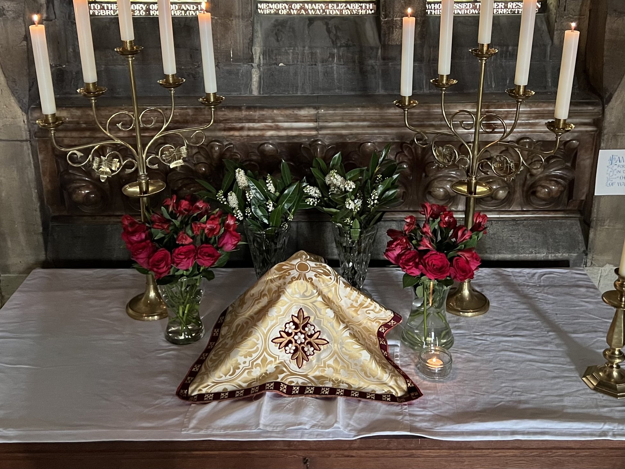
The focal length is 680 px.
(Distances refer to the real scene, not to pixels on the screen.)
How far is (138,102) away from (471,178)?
920mm

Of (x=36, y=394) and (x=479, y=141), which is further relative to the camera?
(x=479, y=141)

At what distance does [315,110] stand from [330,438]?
35.2 inches

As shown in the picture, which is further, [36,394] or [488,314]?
[488,314]

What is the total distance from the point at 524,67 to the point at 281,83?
0.71 m

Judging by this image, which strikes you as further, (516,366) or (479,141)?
(479,141)

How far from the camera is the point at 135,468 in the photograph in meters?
1.27

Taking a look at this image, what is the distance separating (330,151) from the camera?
72.7 inches

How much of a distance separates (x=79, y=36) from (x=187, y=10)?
1.93 ft

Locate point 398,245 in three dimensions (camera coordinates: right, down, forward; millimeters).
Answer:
(174, 23, 1392)

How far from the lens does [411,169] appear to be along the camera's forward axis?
73.6 inches

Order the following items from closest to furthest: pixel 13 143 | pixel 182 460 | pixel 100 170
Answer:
pixel 182 460, pixel 100 170, pixel 13 143

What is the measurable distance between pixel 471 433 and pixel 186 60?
1.24 metres

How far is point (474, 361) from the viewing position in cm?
145

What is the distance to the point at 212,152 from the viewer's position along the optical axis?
184cm

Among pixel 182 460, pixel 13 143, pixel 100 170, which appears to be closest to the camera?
pixel 182 460

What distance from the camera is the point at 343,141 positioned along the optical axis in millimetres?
1843

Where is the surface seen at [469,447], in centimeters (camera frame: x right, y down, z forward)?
(29, 39, 126)

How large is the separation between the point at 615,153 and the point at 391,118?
61cm

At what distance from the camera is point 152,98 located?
73.5 inches

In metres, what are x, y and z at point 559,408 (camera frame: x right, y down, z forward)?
(0.47, 0.33, 1.31)

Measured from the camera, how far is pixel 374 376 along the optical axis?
1.34 metres

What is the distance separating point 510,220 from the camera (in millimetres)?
1935
